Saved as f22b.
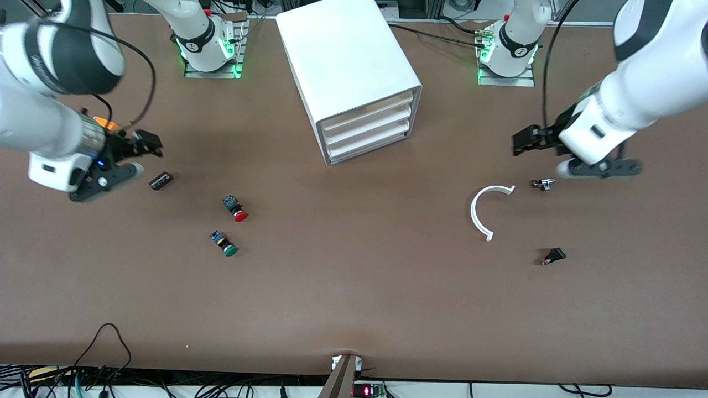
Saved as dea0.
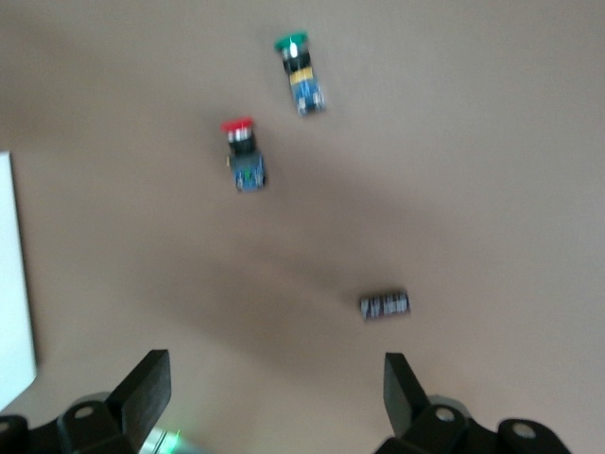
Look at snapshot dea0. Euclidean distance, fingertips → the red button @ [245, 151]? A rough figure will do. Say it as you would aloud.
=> Thirty centimetres
